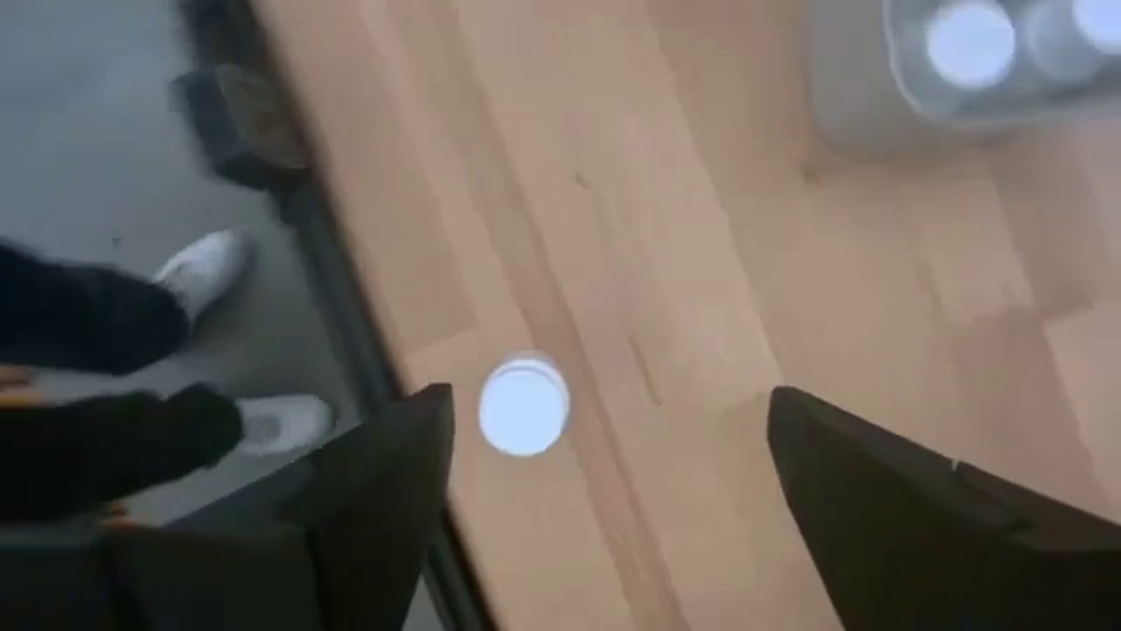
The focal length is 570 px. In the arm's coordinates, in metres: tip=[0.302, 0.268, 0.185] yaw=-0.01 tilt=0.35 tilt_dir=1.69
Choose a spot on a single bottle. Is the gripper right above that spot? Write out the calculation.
Single bottle: at (522, 407)
Going straight down, the gripper lands at: (594, 343)
Gap right in the image ≈ -0.030 m
Gap up in the image ≈ -0.022 m
Image right, in the arm's axes = (cos(yaw), sin(yaw)) = (cos(-0.01), sin(-0.01)) = (1.000, -0.010)
Image up, in the arm's axes = (-sin(yaw), cos(yaw)) = (0.010, 1.000)
Move = gap right × image right + gap up × image up = -0.030 × (1.000, -0.010) + (-0.022) × (0.010, 1.000) = (-0.030, -0.022) m
New position = tip + move = (0.302, 0.268) + (-0.030, -0.022) = (0.272, 0.246) m
Length of the move = √((-0.030)² + (-0.022)²) = 0.037 m
Lined up (within 0.02 m)? 0.037 ≥ 0.02, so no
